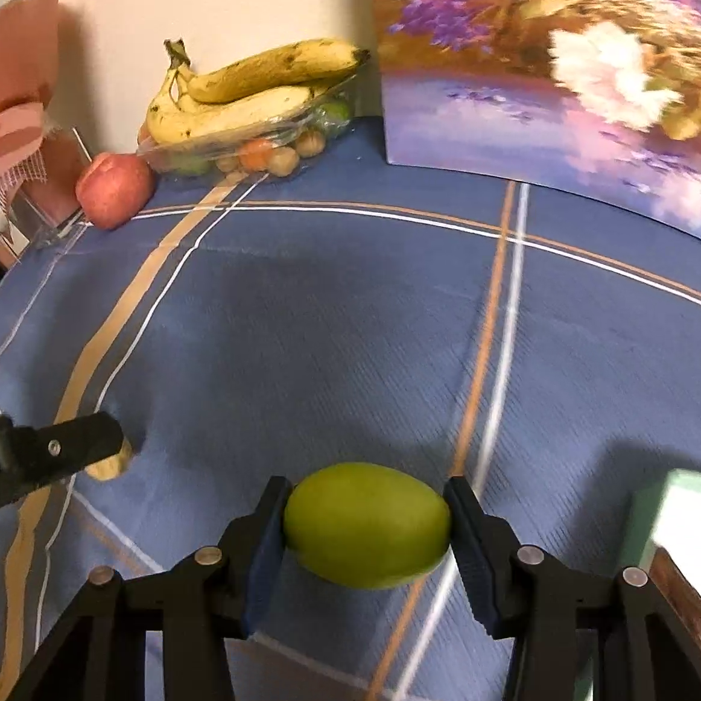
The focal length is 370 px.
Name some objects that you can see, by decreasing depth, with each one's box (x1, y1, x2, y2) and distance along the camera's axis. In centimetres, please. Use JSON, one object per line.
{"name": "orange tomato", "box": [238, 138, 274, 172], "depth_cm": 24.3}
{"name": "red apple", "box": [75, 153, 154, 230], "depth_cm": 24.2}
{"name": "brown nut", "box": [294, 128, 326, 158], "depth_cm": 24.1}
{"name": "brown nut", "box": [267, 147, 300, 177], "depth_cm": 23.5}
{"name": "clear fruit bowl", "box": [136, 74, 356, 183], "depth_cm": 23.3}
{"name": "yellow banana", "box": [146, 69, 316, 144], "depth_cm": 22.1}

